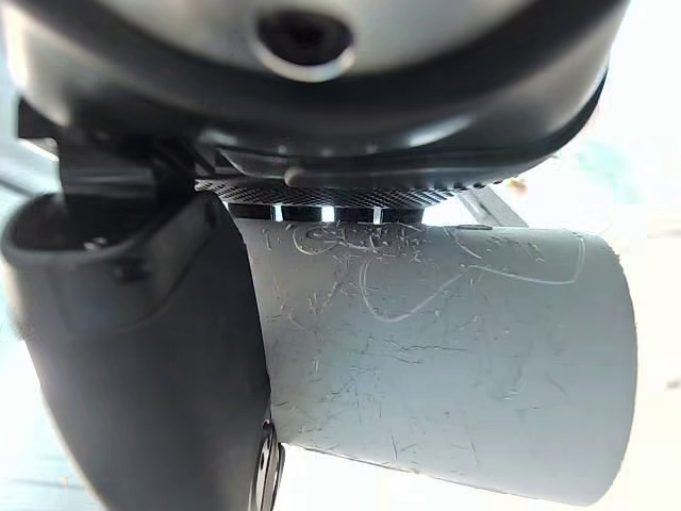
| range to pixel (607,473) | 73mm. |
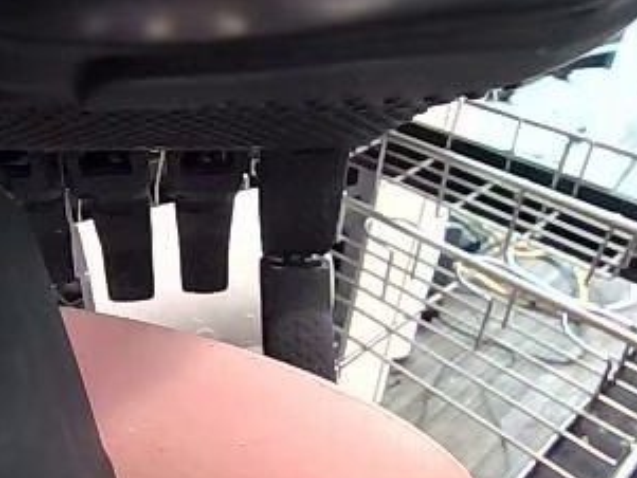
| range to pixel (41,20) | 49mm. |
